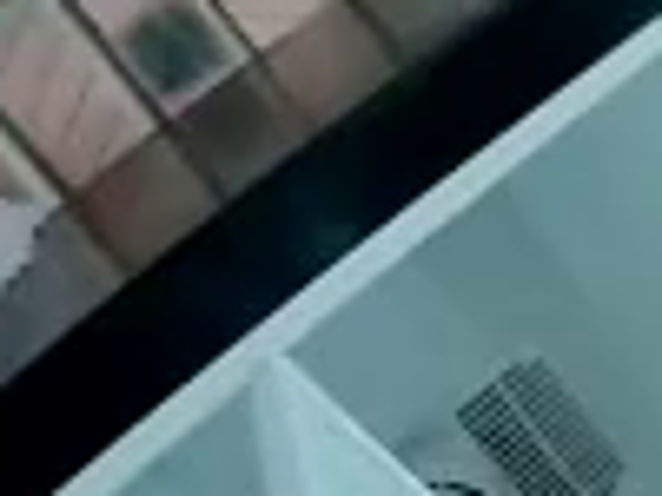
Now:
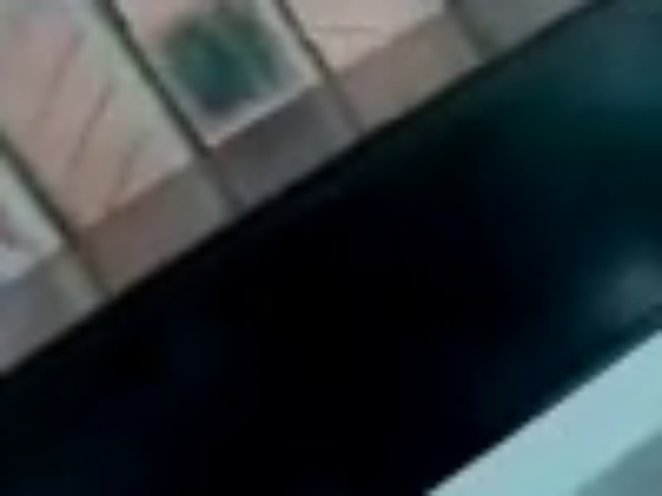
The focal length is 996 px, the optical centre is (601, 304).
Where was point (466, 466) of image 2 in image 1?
[341, 261]
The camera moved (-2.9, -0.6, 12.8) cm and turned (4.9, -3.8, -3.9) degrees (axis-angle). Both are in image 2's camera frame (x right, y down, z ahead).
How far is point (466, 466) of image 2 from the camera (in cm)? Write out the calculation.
Same point in image 1: (341, 261)
Lens distortion: small
Without the rotation = (341, 261) rotated by (-4.9, 3.8, 3.9) degrees = (411, 331)
Shift in y = 331 - 466 = -135 px
Pixels from centre = 331 - 304 = 27 px
Depth = (focal length · move down - pixels from centre · move ahead) / shift = (996 · (-0.6) - 27 · 12.8) / (-135) = (-597.6 - 345.6) / (-135) = -943.2 / (-135) = 7.0 cm
